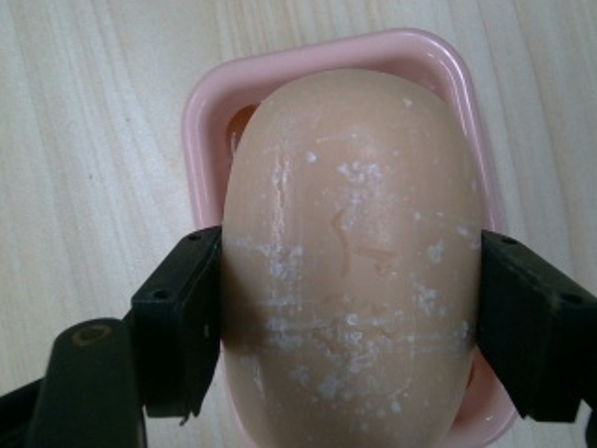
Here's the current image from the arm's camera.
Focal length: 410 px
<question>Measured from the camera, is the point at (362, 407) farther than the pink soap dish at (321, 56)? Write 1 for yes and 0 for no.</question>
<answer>0</answer>
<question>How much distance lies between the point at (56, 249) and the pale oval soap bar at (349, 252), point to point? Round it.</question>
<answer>That's roughly 0.13 m.</answer>
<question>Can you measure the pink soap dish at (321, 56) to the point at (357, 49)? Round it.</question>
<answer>Best guess: 0.01 m.</answer>
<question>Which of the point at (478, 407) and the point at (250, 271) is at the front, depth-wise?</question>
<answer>The point at (250, 271) is nearer the lens.</answer>
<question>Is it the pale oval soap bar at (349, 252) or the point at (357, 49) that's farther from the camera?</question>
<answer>That would be the point at (357, 49).</answer>
